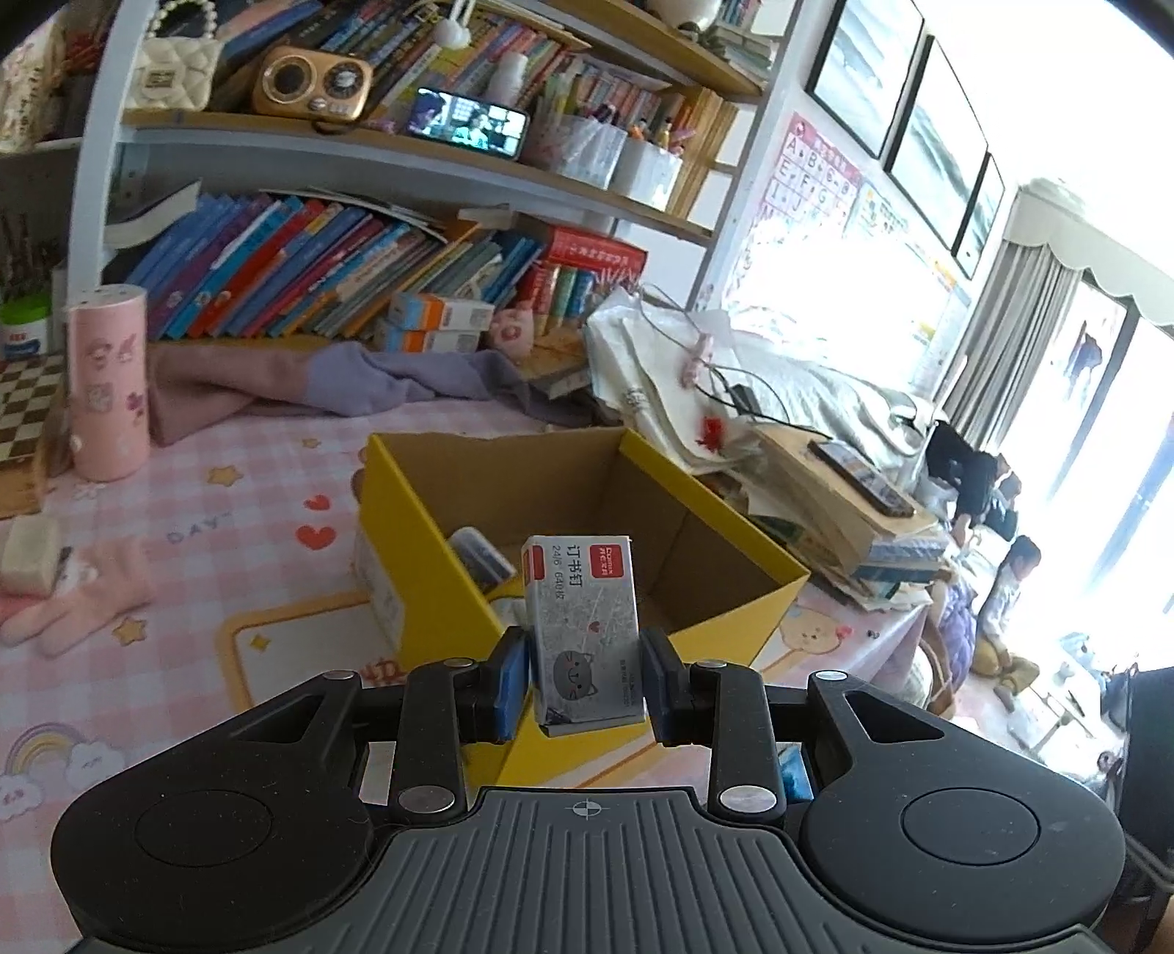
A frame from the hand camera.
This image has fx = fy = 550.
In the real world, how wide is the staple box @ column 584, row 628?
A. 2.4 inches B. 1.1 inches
B.

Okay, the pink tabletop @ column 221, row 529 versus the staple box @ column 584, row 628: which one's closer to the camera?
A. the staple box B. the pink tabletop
A.

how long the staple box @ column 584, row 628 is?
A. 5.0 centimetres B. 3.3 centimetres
A.

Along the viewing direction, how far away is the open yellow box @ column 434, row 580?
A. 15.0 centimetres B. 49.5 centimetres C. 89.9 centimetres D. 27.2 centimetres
D.

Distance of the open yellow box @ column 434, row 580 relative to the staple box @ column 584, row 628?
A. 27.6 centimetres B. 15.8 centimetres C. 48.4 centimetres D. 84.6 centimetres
B.

